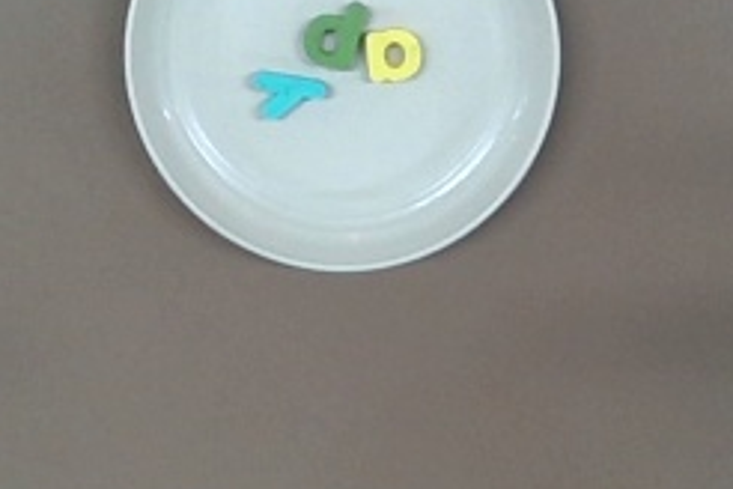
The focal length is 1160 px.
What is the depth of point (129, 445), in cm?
60.3
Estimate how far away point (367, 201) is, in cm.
56.2
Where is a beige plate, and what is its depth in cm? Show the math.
Pixel: (210, 147)
Edge pixels: (126, 56), (561, 56)
Apparent size = 561 - 126 = 435 px
Physical size ≈ 19.9 cm
Distance from the camera = focal length · physical size / apparent size = 1160 · 19.9 / 435 = 53.1 cm
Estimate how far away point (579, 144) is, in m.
0.56
